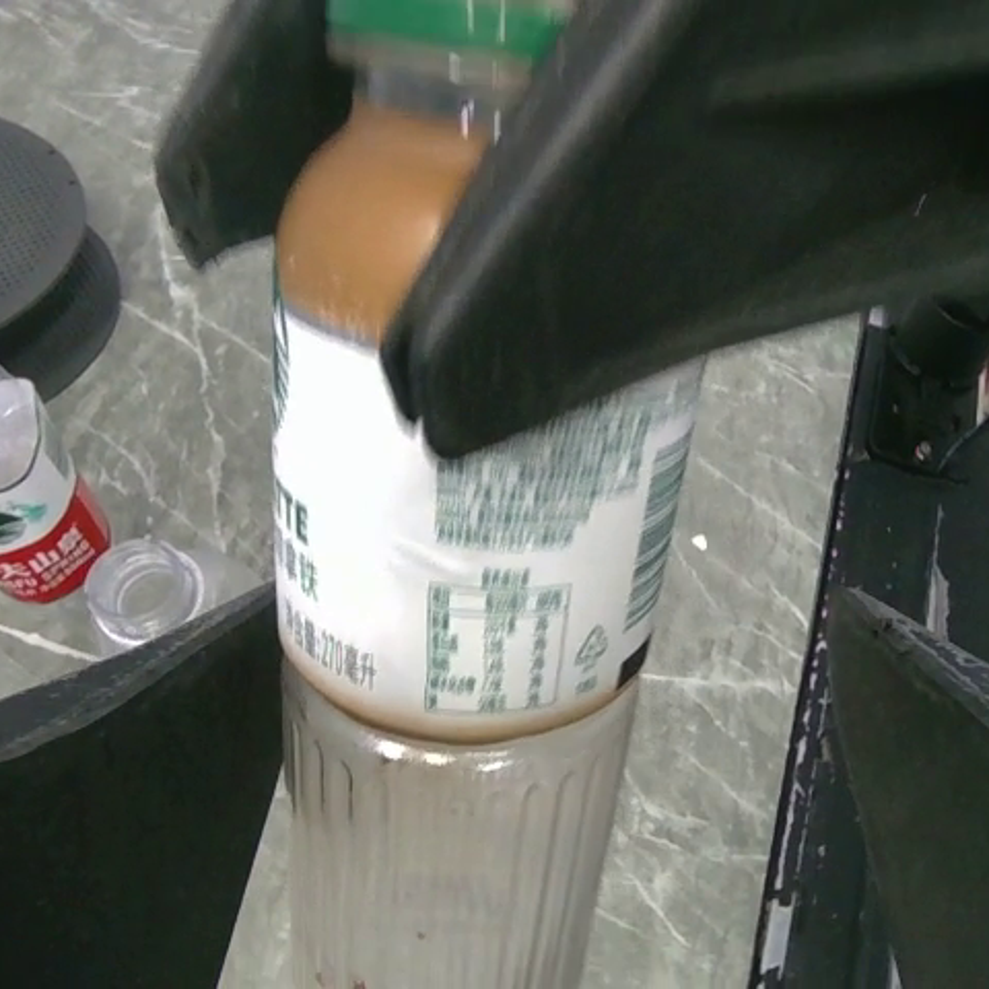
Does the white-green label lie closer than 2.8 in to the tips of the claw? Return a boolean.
True

